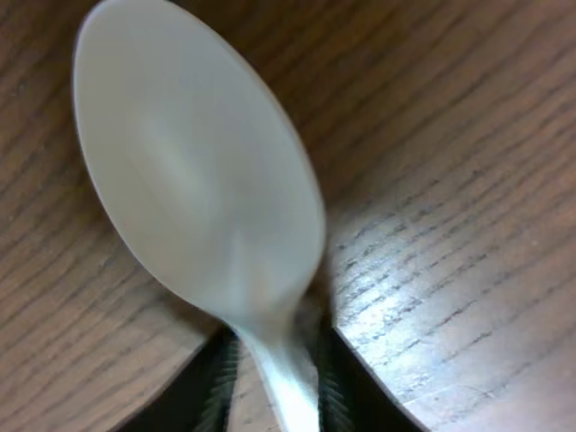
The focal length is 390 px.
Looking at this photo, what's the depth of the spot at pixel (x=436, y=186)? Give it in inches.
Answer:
~3.0 in
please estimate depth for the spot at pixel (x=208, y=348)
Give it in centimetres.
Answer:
~8.1 cm
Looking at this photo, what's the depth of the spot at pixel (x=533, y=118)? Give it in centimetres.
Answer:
~7.2 cm
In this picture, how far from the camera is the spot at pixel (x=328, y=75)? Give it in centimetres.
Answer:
~6.8 cm
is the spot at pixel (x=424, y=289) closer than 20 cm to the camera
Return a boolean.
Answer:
true
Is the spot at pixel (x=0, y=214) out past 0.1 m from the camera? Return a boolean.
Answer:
false
